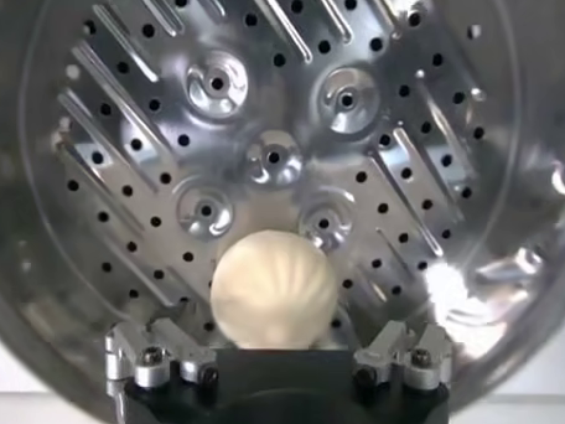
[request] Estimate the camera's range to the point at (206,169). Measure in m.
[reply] Maybe 0.245 metres.
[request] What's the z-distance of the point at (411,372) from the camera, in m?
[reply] The point at (411,372) sits about 0.149 metres away.
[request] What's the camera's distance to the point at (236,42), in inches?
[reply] The camera is 8.8 inches from the point at (236,42).
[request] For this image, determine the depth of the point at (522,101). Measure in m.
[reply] Around 0.230 metres.
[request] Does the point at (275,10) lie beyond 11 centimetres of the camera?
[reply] Yes.
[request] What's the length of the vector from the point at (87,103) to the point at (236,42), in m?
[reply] It's about 0.091 metres.
